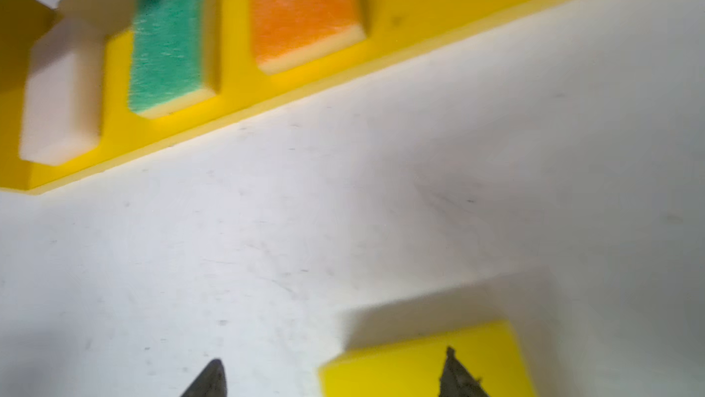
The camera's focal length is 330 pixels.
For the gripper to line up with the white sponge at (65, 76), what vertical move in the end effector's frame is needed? up 3.8cm
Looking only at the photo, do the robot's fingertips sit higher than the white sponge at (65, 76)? no
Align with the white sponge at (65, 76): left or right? left
